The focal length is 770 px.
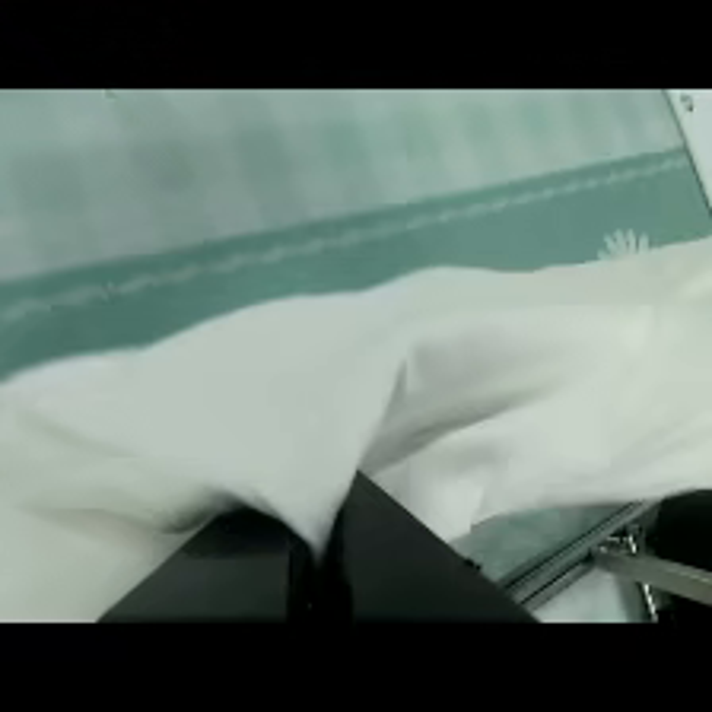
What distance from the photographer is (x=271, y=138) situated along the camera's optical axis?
54.2 centimetres

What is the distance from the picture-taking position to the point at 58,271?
43.6cm

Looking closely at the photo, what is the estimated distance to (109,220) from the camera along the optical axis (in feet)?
1.512

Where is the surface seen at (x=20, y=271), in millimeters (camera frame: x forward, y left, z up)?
(424, 173, 54)

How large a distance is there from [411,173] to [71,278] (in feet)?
0.953

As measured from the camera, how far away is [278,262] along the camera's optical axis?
51.9 cm

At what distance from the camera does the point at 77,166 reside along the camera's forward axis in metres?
0.460

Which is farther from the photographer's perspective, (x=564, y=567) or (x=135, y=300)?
(x=564, y=567)

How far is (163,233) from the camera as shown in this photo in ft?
1.568

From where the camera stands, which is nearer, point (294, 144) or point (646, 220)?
point (294, 144)

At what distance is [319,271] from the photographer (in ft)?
1.757

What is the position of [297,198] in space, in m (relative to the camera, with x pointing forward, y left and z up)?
(0.541, 0.025, 0.120)

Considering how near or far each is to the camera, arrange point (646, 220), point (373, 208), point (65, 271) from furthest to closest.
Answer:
point (646, 220) > point (373, 208) > point (65, 271)

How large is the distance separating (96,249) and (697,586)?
52.5 centimetres

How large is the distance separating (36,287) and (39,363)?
0.044 meters

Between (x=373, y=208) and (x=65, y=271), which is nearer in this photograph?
(x=65, y=271)

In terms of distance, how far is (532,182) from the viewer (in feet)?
2.258

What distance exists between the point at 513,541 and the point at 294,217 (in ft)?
0.968

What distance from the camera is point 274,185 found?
20.98 inches

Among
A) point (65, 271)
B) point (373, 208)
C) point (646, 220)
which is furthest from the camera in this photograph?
point (646, 220)

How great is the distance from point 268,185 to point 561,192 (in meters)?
0.314

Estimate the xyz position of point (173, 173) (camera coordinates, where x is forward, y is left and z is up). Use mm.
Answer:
(493, 102, 126)

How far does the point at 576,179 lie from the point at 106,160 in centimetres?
45.3
